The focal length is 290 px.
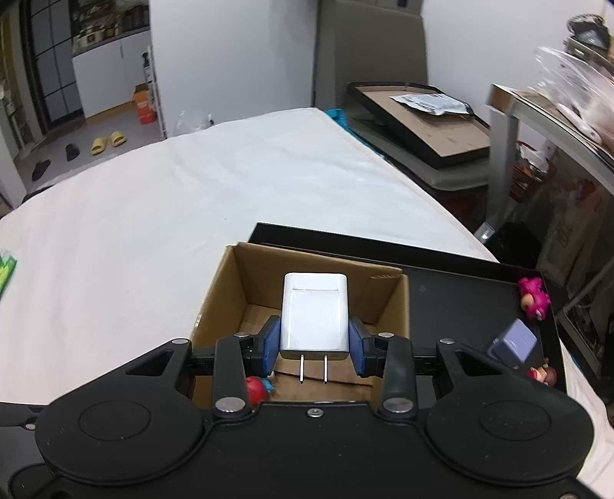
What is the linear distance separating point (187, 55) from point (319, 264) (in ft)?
4.737

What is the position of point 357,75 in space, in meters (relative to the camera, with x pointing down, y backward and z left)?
(-0.517, -0.715, -0.122)

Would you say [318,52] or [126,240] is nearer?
[126,240]

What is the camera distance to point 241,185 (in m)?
0.453

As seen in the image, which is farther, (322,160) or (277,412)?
(322,160)

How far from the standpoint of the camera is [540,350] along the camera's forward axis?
0.270 meters

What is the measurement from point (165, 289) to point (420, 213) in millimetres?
375

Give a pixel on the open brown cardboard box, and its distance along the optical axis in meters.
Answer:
(388, 303), 0.249 meters

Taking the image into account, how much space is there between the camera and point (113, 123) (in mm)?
1695

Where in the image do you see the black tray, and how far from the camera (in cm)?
(453, 292), 32.5 cm

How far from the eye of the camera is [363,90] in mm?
686

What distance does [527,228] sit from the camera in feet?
2.302

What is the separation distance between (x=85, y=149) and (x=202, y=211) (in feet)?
6.378

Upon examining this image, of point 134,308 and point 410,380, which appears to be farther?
point 134,308

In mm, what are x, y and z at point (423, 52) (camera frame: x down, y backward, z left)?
(-704, -767, -380)

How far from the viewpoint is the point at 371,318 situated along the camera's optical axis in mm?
274

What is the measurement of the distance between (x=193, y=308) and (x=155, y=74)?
4.602 feet

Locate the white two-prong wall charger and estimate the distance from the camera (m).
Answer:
(315, 318), 0.130 m

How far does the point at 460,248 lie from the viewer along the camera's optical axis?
1.227 feet

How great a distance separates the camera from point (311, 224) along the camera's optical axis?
0.397 meters
